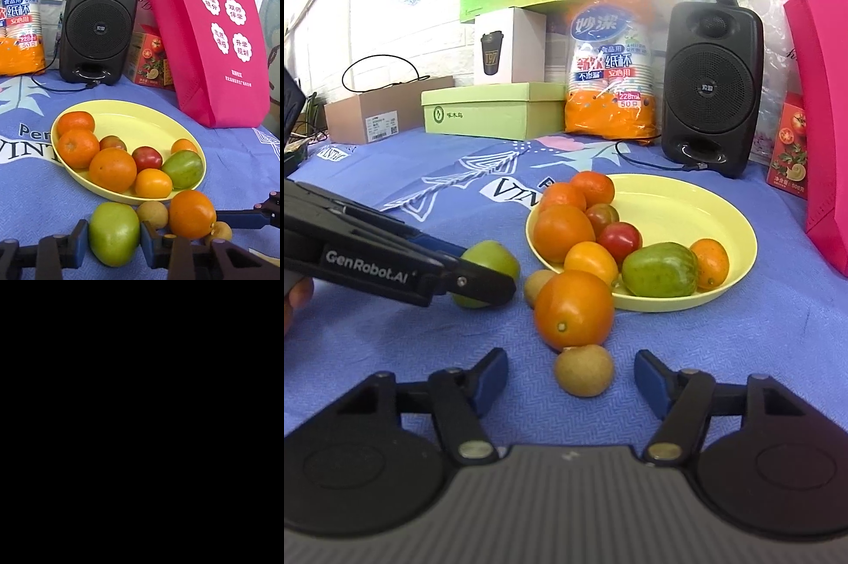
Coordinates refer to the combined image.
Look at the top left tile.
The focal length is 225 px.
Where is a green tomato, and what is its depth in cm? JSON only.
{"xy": [114, 234], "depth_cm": 13.2}
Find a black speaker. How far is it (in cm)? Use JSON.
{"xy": [98, 26], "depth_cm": 32.2}
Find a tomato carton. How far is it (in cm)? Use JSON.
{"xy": [149, 60], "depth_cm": 40.4}
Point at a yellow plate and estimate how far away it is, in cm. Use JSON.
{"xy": [144, 121], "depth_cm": 31.9}
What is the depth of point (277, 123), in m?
0.920
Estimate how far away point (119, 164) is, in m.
0.191
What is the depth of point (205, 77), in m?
0.317
